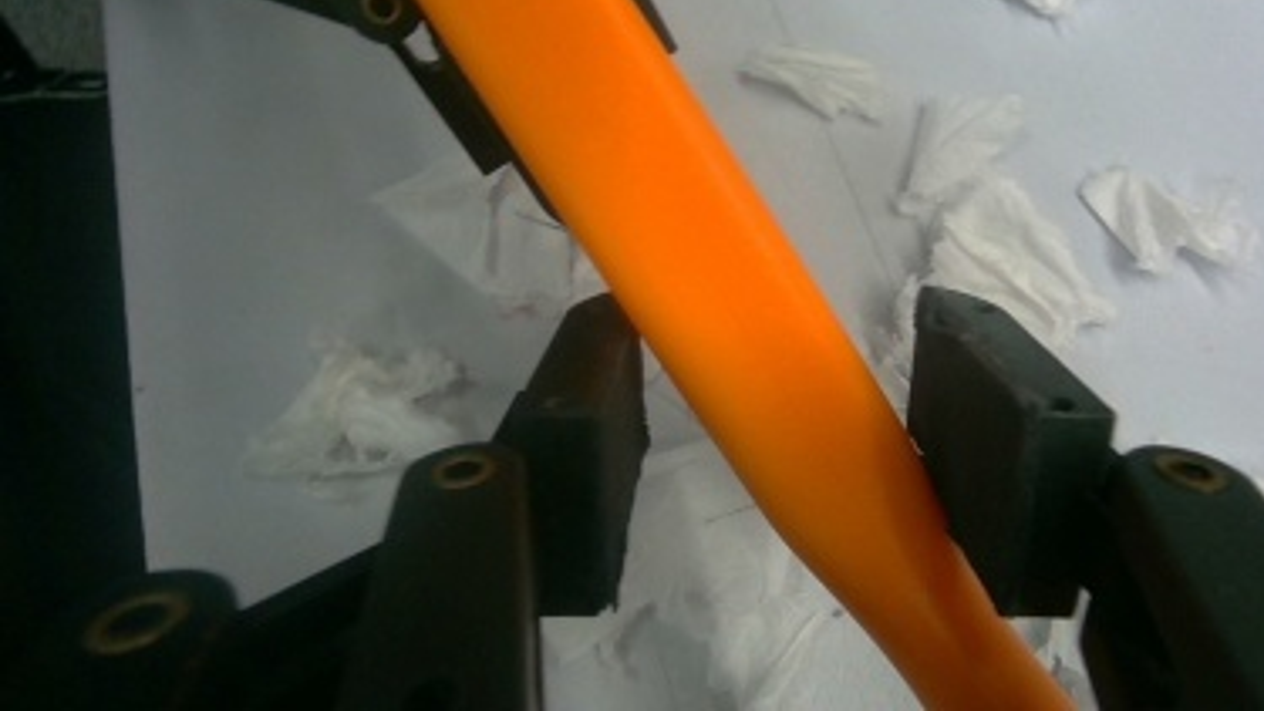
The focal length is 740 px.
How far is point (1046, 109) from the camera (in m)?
0.240
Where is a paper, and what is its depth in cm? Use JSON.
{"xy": [827, 79], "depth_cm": 23.3}
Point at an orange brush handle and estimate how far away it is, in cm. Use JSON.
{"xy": [537, 21], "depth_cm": 7.8}
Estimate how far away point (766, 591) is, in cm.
18.1
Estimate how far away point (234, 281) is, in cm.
19.4
